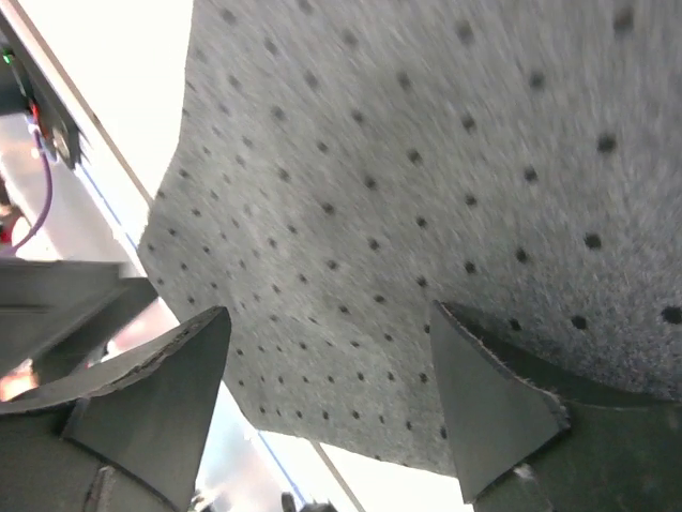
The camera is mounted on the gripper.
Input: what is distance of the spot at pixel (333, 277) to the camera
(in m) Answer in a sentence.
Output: In camera coordinates, the spot at pixel (333, 277) has a depth of 0.181 m.
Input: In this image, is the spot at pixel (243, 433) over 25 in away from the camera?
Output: No.
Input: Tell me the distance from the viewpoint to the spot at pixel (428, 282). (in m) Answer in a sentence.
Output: In camera coordinates, the spot at pixel (428, 282) has a depth of 0.151 m.
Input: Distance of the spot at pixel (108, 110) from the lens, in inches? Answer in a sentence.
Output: From the viewpoint of this photo, the spot at pixel (108, 110) is 12.8 in away.
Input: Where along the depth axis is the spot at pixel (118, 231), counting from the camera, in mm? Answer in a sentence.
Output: In camera coordinates, the spot at pixel (118, 231) has a depth of 429 mm.
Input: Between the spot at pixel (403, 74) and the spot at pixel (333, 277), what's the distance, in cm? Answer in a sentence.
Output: As the crow flies, the spot at pixel (403, 74) to the spot at pixel (333, 277) is 8.6 cm.
